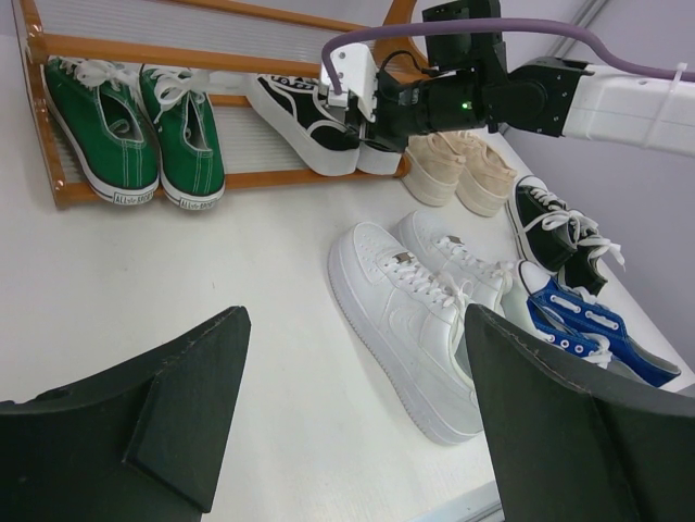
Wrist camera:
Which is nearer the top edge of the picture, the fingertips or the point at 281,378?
The fingertips.
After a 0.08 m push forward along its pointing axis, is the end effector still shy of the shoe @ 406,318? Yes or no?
Yes.
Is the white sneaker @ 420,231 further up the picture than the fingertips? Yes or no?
Yes.
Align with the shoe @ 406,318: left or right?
right
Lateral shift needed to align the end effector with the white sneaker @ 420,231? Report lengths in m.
right 0.086
